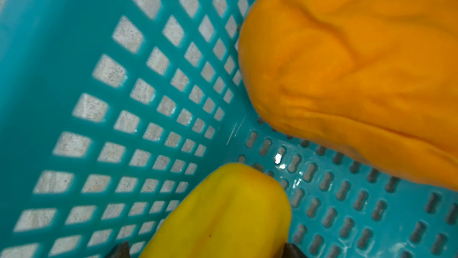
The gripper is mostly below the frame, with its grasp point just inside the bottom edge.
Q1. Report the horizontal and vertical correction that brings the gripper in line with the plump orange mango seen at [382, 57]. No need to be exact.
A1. right: 51 mm, then up: 76 mm

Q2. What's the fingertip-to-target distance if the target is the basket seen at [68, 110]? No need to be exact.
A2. roughly 76 mm

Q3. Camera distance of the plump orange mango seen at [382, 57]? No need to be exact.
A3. roughly 64 mm

